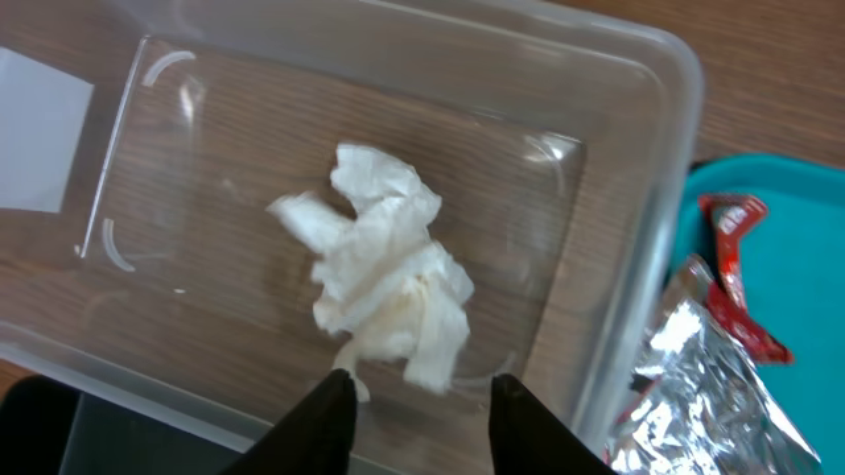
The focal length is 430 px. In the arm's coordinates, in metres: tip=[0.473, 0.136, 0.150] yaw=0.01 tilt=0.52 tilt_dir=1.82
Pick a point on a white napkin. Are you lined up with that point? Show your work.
White napkin: at (398, 285)
Spot straight below the gripper: (451, 323)
Error right in the picture ≈ -0.025 m
Error up in the picture ≈ 0.017 m
Picture right, in the arm's axes = (cos(yaw), sin(yaw)) = (cos(0.01), sin(0.01)) = (1.000, 0.010)
Picture up, in the arm's axes = (-sin(yaw), cos(yaw)) = (-0.010, 1.000)
Move = error right × picture right + error up × picture up = -0.025 × (1.000, 0.010) + 0.017 × (-0.010, 1.000) = (-0.025, 0.017) m
Goal = tip + move = (0.473, 0.136) + (-0.025, 0.017) = (0.448, 0.153) m
Length of the move = √((-0.025)² + 0.017²) = 0.030 m
Lined up (within 0.02 m)? 0.030 ≥ 0.02, so no
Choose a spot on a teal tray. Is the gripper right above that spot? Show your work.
Teal tray: at (794, 246)
Spot straight below the gripper: (451, 323)
Error right in the picture ≈ 0.176 m
Error up in the picture ≈ 0.038 m
Picture right, in the arm's axes = (cos(yaw), sin(yaw)) = (cos(0.01), sin(0.01)) = (1.000, 0.010)
Picture up, in the arm's axes = (-sin(yaw), cos(yaw)) = (-0.010, 1.000)
Move = error right × picture right + error up × picture up = 0.176 × (1.000, 0.010) + 0.038 × (-0.010, 1.000) = (0.176, 0.040) m
Goal = tip + move = (0.473, 0.136) + (0.176, 0.040) = (0.649, 0.176) m
Length of the move = √(0.176² + 0.040²) = 0.180 m
Lined up (within 0.02 m)? 0.180 ≥ 0.02, so no
